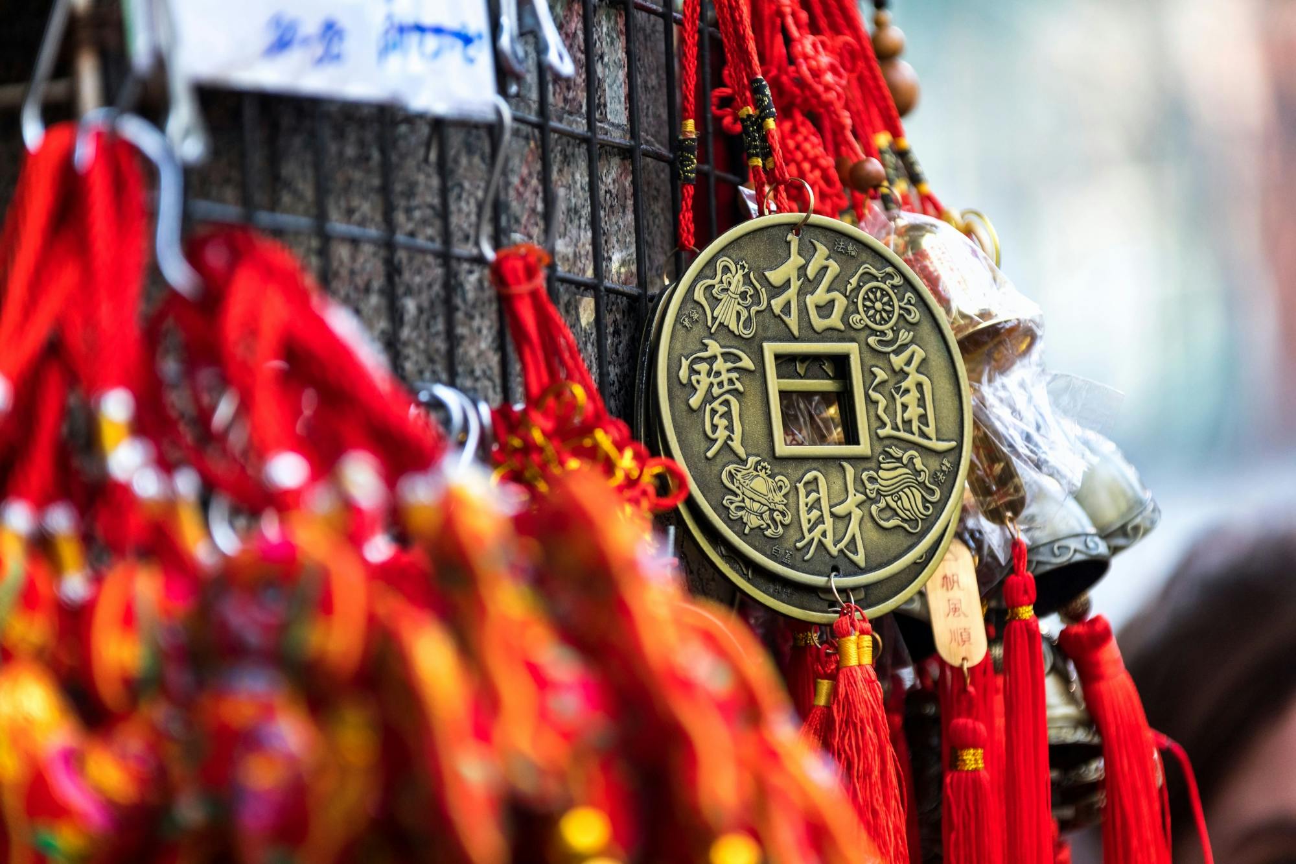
Operator: Jaw opening for the wooden tag with chinese text, in centimetres? A rough figure will do. Answer in JSON.
Robot: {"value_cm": 1}
Operator: How far is the red tassel near [1024, 721] away from the red knotted rope near [564, 400], in centimetres? A rough figure will do. Answer in JSON.
Robot: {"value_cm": 15}
Operator: Given the red knotted rope near [564, 400] and the red tassel near [1024, 721], return the one farther from the camera. Answer in JSON.
Robot: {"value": "red tassel"}
Operator: How long does the wooden tag with chinese text measure from end to end, in centimetres? A rough figure will do. Answer in JSON.
Robot: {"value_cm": 3}
Operator: Straight-line distance, the clear plastic bag near [991, 361] to the wooden tag with chinese text near [956, 608], in centimetres? A rough figure will do. Answer in JSON.
Robot: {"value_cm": 6}
Operator: The red tassel near [1024, 721] length, in centimetres? A rough figure will do. Answer in JSON.
Robot: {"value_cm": 7}
